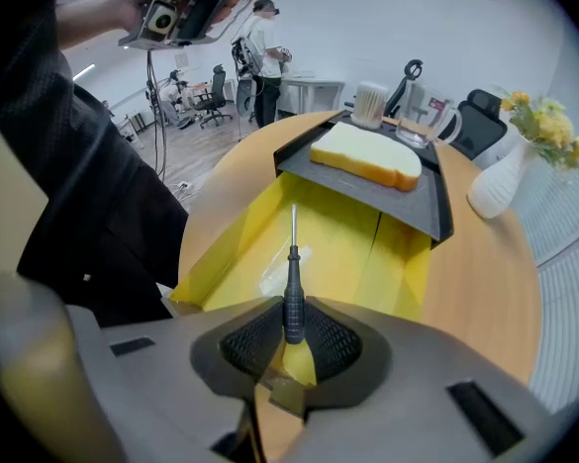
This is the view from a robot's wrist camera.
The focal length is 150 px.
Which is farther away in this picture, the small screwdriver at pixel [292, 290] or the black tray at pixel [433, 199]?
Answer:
the black tray
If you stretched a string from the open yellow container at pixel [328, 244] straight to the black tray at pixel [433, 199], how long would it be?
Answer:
around 14.6 centimeters
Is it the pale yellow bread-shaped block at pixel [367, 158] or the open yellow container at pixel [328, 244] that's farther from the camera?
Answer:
the open yellow container
